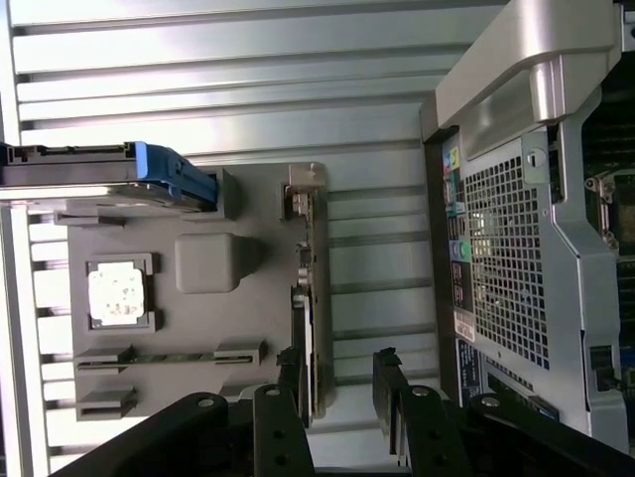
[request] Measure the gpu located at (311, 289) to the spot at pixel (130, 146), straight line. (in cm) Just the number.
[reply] 13
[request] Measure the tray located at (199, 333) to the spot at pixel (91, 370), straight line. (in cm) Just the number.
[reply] 8
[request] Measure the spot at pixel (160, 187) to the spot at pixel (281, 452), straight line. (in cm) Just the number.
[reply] 15
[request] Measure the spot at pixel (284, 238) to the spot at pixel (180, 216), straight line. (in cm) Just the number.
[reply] 8
